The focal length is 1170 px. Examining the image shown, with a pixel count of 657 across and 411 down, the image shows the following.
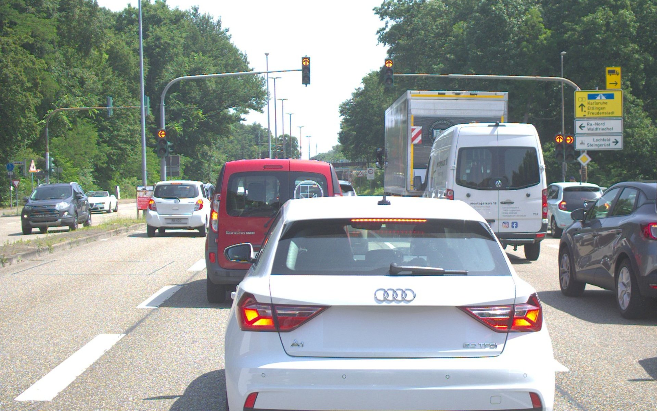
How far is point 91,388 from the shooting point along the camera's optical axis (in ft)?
28.0

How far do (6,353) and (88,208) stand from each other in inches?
1150

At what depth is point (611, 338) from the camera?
453 inches

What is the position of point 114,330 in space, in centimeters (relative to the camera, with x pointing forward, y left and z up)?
(1176, 212, -129)

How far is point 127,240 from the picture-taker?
28493mm

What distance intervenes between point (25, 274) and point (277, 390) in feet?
44.4

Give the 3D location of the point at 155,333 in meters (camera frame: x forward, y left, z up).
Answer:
(11.57, 1.68, -1.29)

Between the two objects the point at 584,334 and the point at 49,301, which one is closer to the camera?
the point at 584,334

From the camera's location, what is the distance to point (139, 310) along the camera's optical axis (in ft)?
44.4

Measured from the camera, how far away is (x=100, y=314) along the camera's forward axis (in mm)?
13264

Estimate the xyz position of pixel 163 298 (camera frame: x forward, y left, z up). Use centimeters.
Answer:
(1497, 208, -123)

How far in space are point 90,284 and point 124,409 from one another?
9.43 meters

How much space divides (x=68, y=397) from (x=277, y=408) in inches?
117

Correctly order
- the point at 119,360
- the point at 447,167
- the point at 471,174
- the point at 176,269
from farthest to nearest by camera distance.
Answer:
the point at 447,167, the point at 471,174, the point at 176,269, the point at 119,360

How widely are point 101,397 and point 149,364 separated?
1553 mm

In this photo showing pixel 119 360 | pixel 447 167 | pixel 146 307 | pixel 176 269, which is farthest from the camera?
pixel 447 167

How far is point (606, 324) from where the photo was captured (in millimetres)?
12572

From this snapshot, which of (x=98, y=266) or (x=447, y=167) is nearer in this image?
(x=98, y=266)

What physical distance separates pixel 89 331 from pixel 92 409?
156 inches

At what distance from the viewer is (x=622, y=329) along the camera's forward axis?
40.3ft

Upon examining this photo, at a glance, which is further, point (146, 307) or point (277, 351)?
point (146, 307)

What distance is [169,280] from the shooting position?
17636 mm

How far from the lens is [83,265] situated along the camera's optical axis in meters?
20.6
